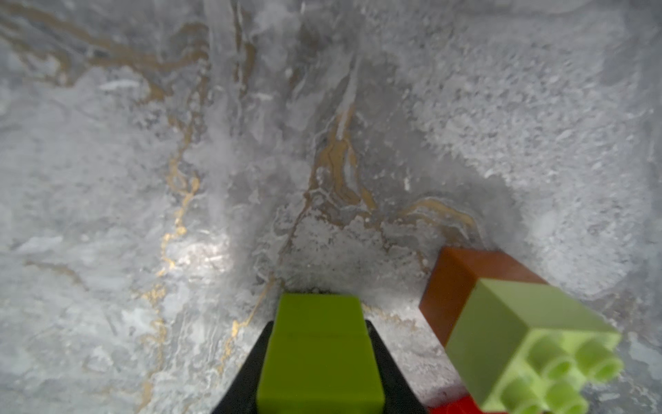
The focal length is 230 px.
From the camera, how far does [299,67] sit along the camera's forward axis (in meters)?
0.067

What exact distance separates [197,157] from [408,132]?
6.8cm

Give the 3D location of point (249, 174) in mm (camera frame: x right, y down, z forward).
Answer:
(-23, -9, 75)

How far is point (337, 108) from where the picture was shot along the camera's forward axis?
2.82 inches

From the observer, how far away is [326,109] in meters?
0.071

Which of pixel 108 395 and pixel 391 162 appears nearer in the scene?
pixel 391 162

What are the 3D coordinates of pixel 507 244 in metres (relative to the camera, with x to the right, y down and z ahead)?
(0.080, 0.017, 0.099)

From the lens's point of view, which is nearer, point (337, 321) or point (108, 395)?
point (337, 321)

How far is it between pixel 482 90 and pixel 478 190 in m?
0.033

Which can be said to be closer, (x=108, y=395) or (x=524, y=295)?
(x=524, y=295)

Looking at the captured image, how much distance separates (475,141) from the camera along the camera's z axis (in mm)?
81

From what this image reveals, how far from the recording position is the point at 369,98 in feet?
0.236

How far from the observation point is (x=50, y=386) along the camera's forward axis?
9.5 centimetres

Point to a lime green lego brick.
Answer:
[319,350]

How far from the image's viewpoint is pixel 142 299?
0.086 m

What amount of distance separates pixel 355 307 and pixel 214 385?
77 mm

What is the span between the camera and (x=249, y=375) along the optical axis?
6.7 cm

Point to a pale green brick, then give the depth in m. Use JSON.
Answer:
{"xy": [515, 330], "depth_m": 0.065}

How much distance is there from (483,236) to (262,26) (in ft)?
0.348
